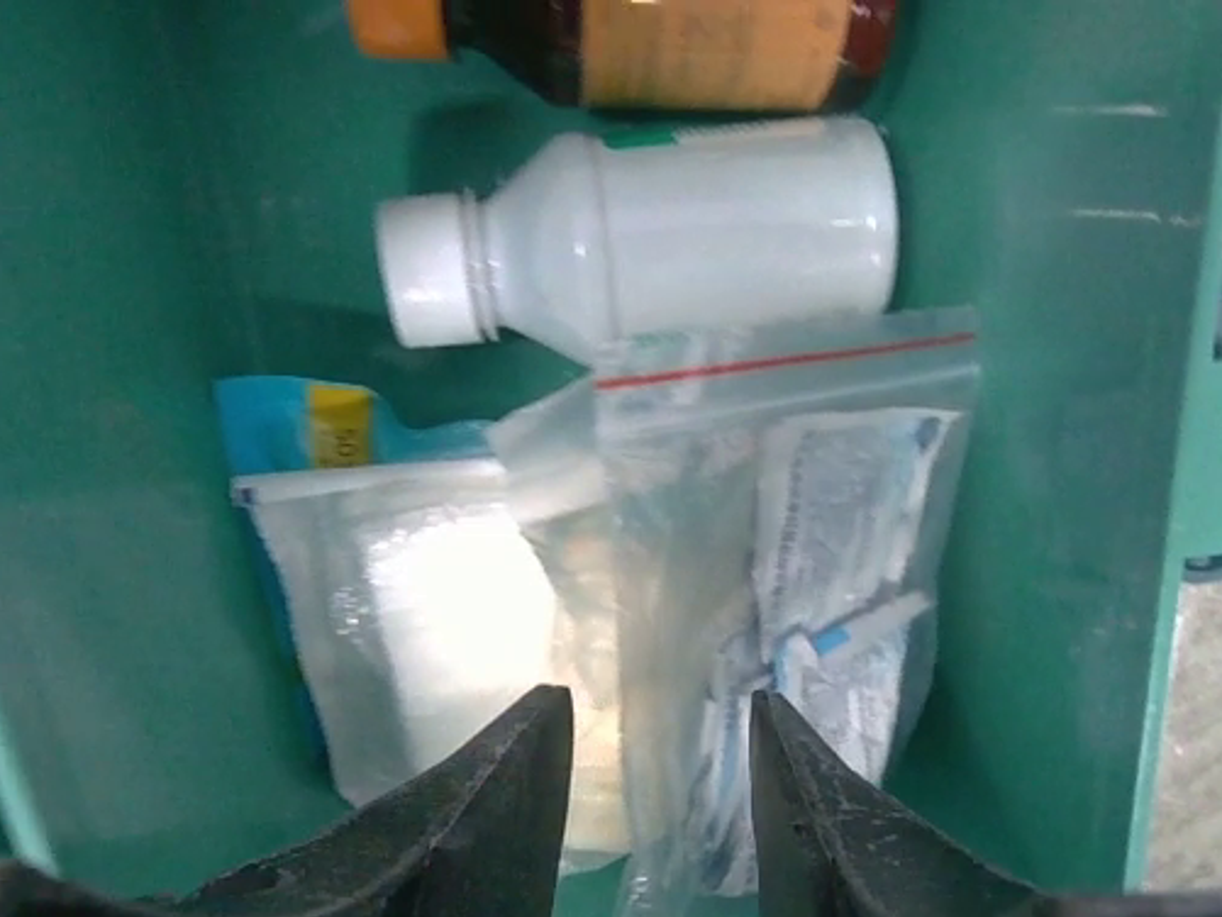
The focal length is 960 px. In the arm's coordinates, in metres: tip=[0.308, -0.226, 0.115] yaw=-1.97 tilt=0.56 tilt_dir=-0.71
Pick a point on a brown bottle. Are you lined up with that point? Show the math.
Brown bottle: pixel (611, 54)
Where the gripper would land: (683, 657)
Offset right in the image ≈ -0.006 m
Offset up in the image ≈ 0.103 m
Image right, in the arm's axes = (cos(yaw), sin(yaw)) = (cos(-1.97), sin(-1.97)) = (-0.389, -0.921)
Image up, in the arm's axes = (-sin(yaw), cos(yaw)) = (0.921, -0.389)
Move = offset right × image right + offset up × image up = -0.006 × (-0.389, -0.921) + 0.103 × (0.921, -0.389) = (0.097, -0.035) m
Target = tip + move = (0.308, -0.226) + (0.097, -0.035) = (0.405, -0.261) m
Length of the move = √(0.097² + (-0.035)²) = 0.103 m
Lined up (within 0.02 m)? 0.103 ≥ 0.02, so no
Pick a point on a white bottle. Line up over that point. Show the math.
White bottle: pixel (740, 225)
Where the gripper would land: (683, 657)
Offset right in the image ≈ 0.017 m
Offset up in the image ≈ 0.073 m
Image right, in the arm's axes = (cos(yaw), sin(yaw)) = (cos(-1.97), sin(-1.97)) = (-0.389, -0.921)
Image up, in the arm's axes = (-sin(yaw), cos(yaw)) = (0.921, -0.389)
Move = offset right × image right + offset up × image up = 0.017 × (-0.389, -0.921) + 0.073 × (0.921, -0.389) = (0.061, -0.044) m
Target = tip + move = (0.308, -0.226) + (0.061, -0.044) = (0.369, -0.270) m
Length of the move = √(0.061² + (-0.044)²) = 0.075 m
Lined up to begin with (within 0.02 m)? 0.075 ≥ 0.02, so no
